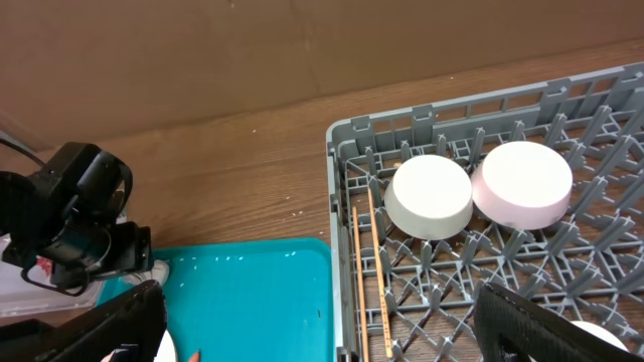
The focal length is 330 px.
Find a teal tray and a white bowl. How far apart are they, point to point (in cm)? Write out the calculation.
Teal tray: pixel (247, 290), depth ≈ 50.4 cm
White bowl: pixel (428, 195), depth ≈ 41.2 cm
Offset across the image ≈ 29.2 cm
Depth offset = 50.4 − 41.2 = 9.2 cm
Distance = √(offset across the image² + depth offset²) = √(29.2² + 9.2²) = 30.6 cm
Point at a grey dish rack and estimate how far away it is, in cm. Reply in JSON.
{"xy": [571, 264], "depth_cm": 39.8}
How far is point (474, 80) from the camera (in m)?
0.63
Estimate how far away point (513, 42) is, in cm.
60.4
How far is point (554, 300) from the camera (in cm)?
38.9
